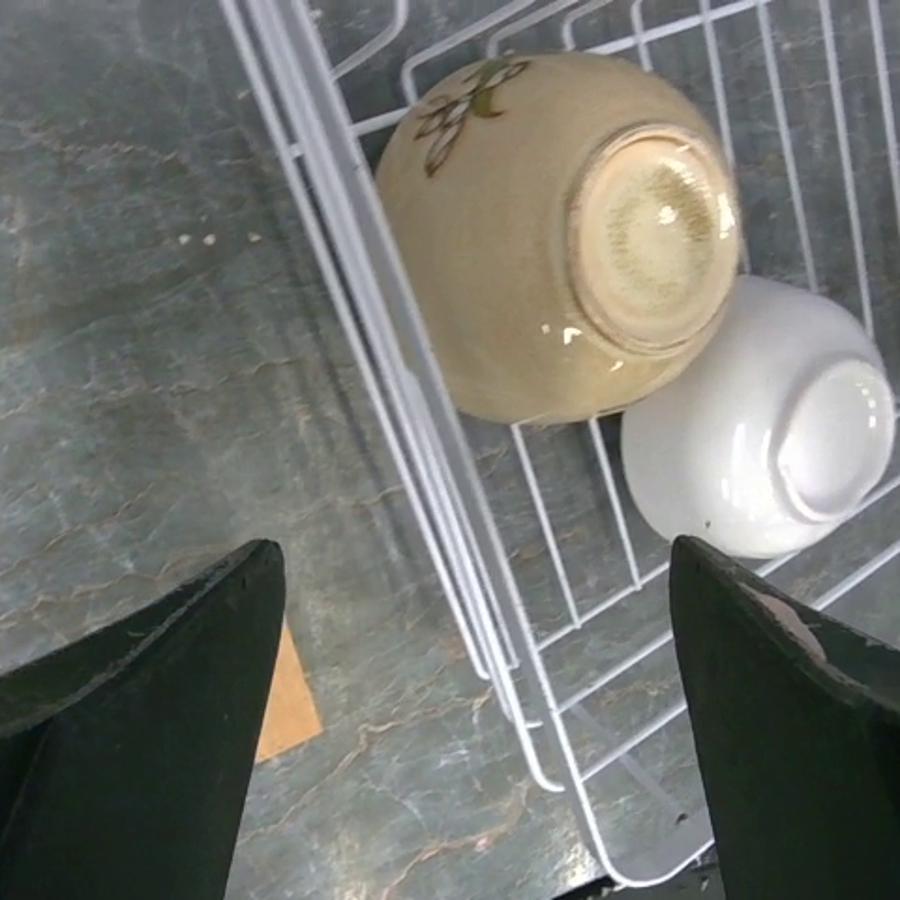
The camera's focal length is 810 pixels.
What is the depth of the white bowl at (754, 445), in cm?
28.7
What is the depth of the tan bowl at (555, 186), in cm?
21.9
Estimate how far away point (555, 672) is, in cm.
33.1
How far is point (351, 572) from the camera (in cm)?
29.0
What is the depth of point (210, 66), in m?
0.238
